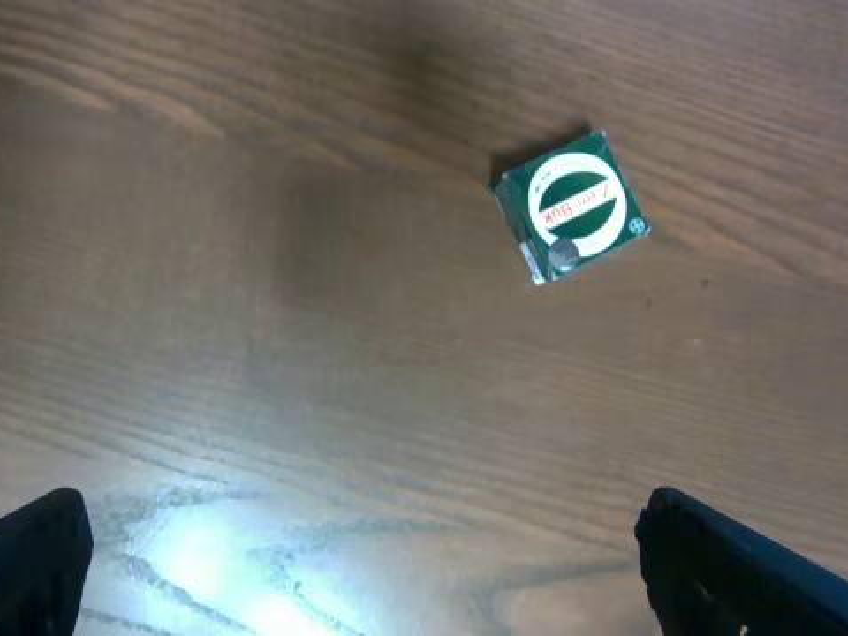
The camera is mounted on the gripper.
A grasp on the green packet requires a jaw opening of about 2.6 in.
